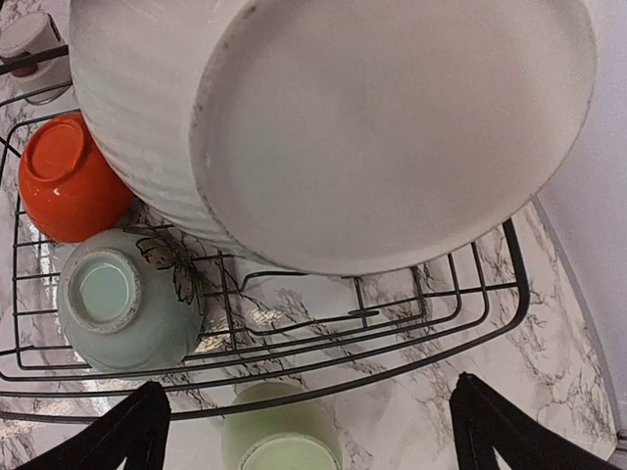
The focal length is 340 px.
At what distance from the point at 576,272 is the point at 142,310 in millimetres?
487

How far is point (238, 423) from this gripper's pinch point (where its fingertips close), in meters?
0.13

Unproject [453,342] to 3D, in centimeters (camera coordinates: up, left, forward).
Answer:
(-10.5, -14.1, 29.1)

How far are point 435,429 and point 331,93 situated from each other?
1.026 ft

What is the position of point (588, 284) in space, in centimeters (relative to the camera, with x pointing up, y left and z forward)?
(-7.0, -38.1, 34.1)

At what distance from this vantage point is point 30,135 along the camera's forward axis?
271mm

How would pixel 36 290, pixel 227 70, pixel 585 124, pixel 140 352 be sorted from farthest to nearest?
pixel 585 124 > pixel 36 290 > pixel 140 352 > pixel 227 70

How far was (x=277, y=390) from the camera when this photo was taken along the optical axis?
241 millimetres

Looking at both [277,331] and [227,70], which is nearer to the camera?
[227,70]

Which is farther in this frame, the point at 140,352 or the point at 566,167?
the point at 566,167

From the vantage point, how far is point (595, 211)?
1.001ft

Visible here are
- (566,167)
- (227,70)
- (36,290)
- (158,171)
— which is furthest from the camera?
(566,167)

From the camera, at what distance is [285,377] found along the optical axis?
258mm

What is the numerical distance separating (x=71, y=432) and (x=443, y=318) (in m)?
0.36

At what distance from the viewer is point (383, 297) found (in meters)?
0.29

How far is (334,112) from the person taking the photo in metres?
0.07

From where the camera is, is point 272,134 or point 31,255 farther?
point 31,255

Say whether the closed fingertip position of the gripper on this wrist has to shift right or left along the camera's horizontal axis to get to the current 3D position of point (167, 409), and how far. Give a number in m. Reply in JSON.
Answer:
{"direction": "left", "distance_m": 0.047}

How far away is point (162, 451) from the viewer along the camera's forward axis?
3.24 inches

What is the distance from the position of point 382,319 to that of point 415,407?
0.09 meters

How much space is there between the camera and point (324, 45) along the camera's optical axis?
59 mm

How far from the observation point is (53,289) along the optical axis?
239mm

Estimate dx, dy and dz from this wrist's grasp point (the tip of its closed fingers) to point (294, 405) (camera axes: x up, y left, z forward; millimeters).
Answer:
(-59, 10, 101)

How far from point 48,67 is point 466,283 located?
489 millimetres

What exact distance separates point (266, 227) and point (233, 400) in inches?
8.14

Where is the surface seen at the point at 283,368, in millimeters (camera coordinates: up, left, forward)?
(-111, 18, 260)

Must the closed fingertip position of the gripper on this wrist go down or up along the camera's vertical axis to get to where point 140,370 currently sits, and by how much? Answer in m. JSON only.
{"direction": "down", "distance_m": 0.044}
